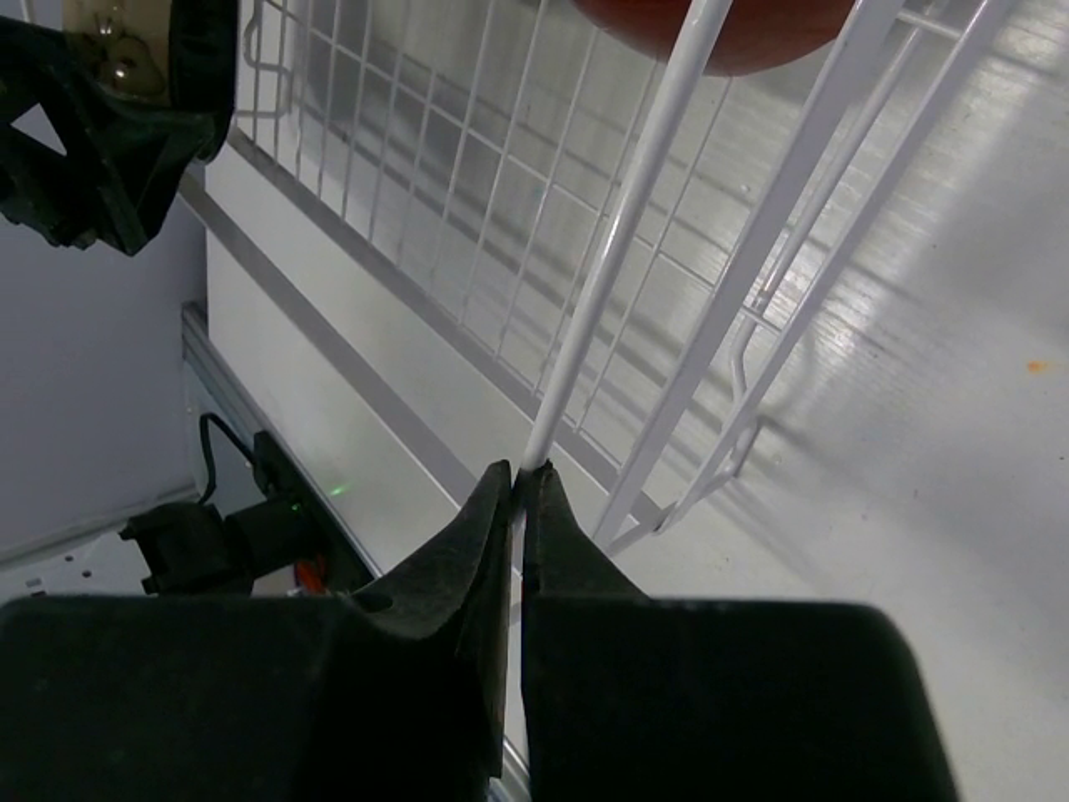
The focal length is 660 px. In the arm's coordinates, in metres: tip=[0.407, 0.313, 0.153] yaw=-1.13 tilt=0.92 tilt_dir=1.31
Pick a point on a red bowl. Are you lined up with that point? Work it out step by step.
Red bowl: pixel (765, 34)
Spot straight below the gripper: (800, 361)
Error right in the image ≈ 0.010 m (as if seen from straight overhead; perspective puts the point's pixel left of the landing spot)
Error up in the image ≈ 0.097 m
Image right, in the arm's axes = (cos(yaw), sin(yaw)) = (cos(-1.13), sin(-1.13)) = (0.427, -0.904)
Image up, in the arm's axes = (-sin(yaw), cos(yaw)) = (0.904, 0.427)
Move = error right × image right + error up × image up = 0.010 × (0.427, -0.904) + 0.097 × (0.904, 0.427) = (0.092, 0.032) m
Target = tip + move = (0.407, 0.313) + (0.092, 0.032) = (0.499, 0.345) m
Distance to move = √(0.092² + 0.032²) = 0.097 m
Lined up (within 0.02 m)? 0.097 ≥ 0.02, so no
